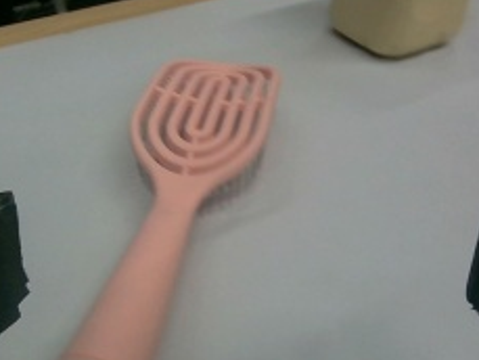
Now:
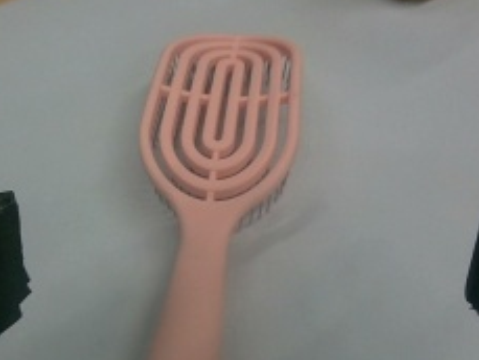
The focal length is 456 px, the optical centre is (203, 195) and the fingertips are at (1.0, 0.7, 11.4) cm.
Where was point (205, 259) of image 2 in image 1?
[171, 216]
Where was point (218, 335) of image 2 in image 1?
[171, 284]
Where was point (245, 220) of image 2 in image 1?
[217, 204]
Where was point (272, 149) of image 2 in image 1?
[246, 137]
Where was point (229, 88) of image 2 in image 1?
[214, 95]
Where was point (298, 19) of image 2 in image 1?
[287, 66]
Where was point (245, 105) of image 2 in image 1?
[227, 107]
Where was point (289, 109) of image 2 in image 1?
[264, 111]
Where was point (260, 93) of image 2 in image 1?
[241, 99]
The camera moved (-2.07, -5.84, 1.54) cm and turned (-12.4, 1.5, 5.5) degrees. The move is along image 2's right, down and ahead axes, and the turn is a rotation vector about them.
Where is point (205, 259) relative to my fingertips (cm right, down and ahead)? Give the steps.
Same point in image 1: (171, 216)
Lens distortion: small
Without the rotation = (171, 216) rotated by (12.4, -1.5, -5.5) degrees = (156, 120)
Parallax in y = 120 − 259 = -139 px
Pixels from centre = 120 − 195 = -75 px
Depth = (focal length × move down − pixels from centre × move ahead) / parallax = (456 × (-5.84) − (-75) × 1.54) / (-139) = (-2663.04 − (-115.5)) / (-139) = -2547.54 / (-139) = 18.3 cm
Right of the camera = (x − centre x) × depth / focal length = (205 − 203) × 18.3 / 456 = 0.1 cm
Down from the camera = (y − centre y) × depth / focal length = (259 − 195) × 18.3 / 456 = 2.6 cm
Offset = (right, down, depth) − fingertips = (0.1, 2.6, 18.3) − (1.0, 0.7, 11.4) = (-0.9, 1.9, 6.9) cm
Between the fingers? no
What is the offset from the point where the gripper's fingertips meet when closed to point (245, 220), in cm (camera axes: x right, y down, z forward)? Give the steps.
Same point in image 1: (217, 204)
Lens distortion: small
Without the rotation = (217, 204) rotated by (12.4, -1.5, -5.5) degrees = (201, 103)
Parallax in y = 103 − 220 = -117 px
Pixels from centre = 103 − 195 = -92 px
Depth = (focal length × move down − pixels from centre × move ahead) / parallax = (456 × (-5.84) − (-92) × 1.54) / (-117) = (-2663.04 − (-141.68)) / (-117) = -2521.36 / (-117) = 21.6 cm
Right of the camera = (x − centre x) × depth / focal length = (245 − 203) × 21.6 / 456 = 2.0 cm
Down from the camera = (y − centre y) × depth / focal length = (220 − 195) × 21.6 / 456 = 1.2 cm
Offset = (right, down, depth) − fingertips = (2.0, 1.2, 21.6) − (1.0, 0.7, 11.4) = (1.0, 0.5, 10.2) cm
Between the fingers? no
